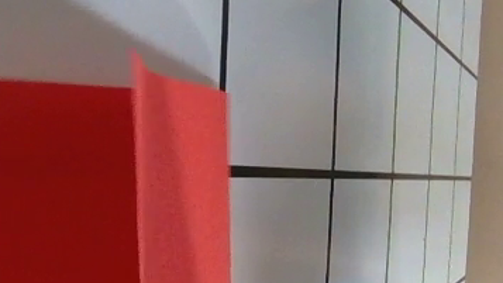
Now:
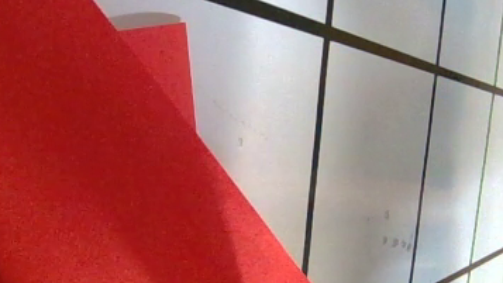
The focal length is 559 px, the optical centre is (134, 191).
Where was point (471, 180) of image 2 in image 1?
[376, 261]
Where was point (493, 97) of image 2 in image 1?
[392, 182]
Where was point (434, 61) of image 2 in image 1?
[330, 166]
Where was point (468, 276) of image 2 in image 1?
out of view
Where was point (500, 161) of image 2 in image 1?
[405, 236]
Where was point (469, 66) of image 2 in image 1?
[366, 160]
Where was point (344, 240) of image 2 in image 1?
out of view
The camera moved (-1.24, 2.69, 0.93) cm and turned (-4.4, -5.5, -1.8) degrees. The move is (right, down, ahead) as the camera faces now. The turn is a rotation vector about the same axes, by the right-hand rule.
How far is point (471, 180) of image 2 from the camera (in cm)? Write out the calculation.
Match in image 1: (376, 261)
Lens distortion: small
Without the rotation = (376, 261) rotated by (4.4, 5.5, 1.8) degrees = (439, 229)
Shift in y = 229 - 180 = 49 px
Pixels from centre = 229 - 191 = 38 px
Depth = (focal length * move down - pixels from centre * move ahead) / shift = (559 * 2.69 - 38 * 0.93) / 49 = (1503.71 - 35.34) / 49 = 1468.37 / 49 = 30.0 cm
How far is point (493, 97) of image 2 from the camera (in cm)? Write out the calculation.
Match in image 1: (392, 182)
Lens distortion: too large to triangulate
Depth by eye ~ 30.5 cm
